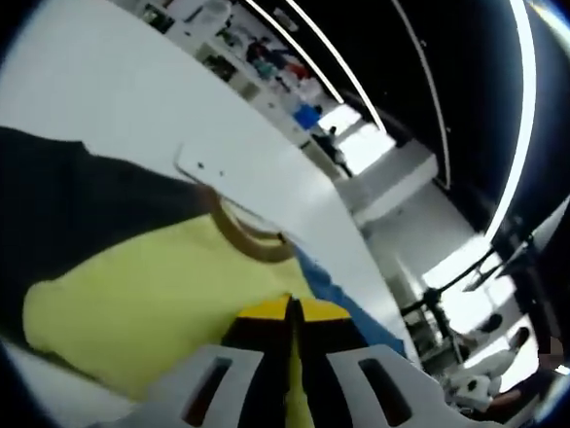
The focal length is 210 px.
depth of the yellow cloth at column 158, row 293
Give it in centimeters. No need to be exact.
10 centimeters, roughly.
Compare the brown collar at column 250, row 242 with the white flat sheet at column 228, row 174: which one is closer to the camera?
The brown collar is closer.
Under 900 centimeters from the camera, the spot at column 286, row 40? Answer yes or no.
Yes.
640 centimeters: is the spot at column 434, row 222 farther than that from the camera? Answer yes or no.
No.
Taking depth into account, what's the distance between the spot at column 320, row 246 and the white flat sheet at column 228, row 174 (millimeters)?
Somewhere around 210 millimeters.
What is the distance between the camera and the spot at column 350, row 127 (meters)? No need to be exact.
5.42 meters.
